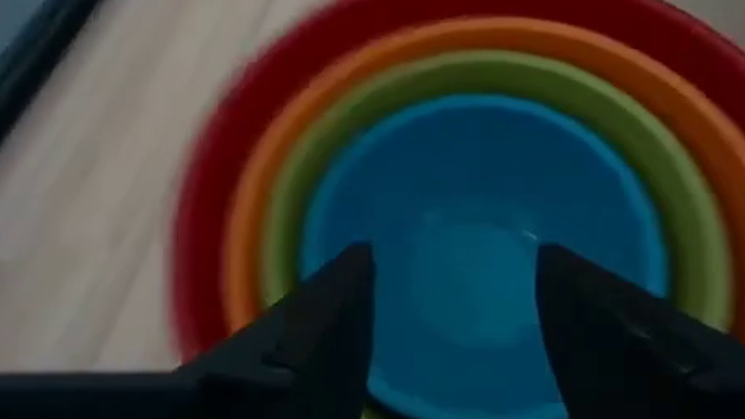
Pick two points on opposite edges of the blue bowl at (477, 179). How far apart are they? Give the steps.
Actual size ≈ 15.1 cm
Edges: (371, 392), (577, 124)
Apparent size = √((577 − 371)² + (392 − 124)²) = 338 px
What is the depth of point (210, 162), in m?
0.220
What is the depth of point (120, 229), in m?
0.319
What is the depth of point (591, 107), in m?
0.252
